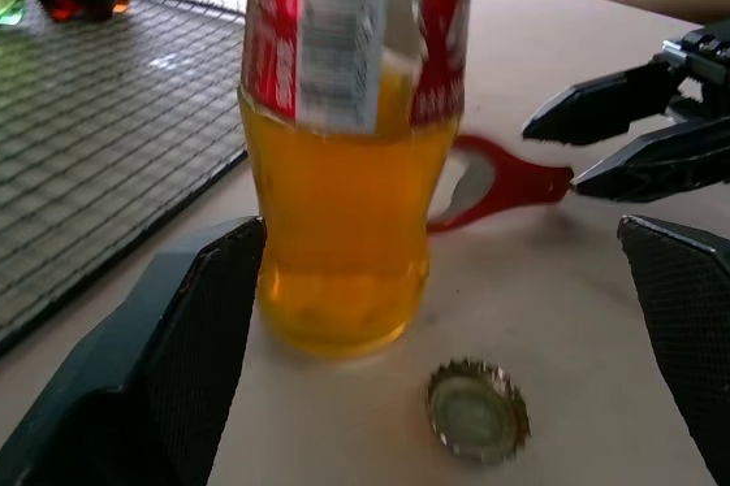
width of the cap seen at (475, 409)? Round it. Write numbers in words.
Three centimetres
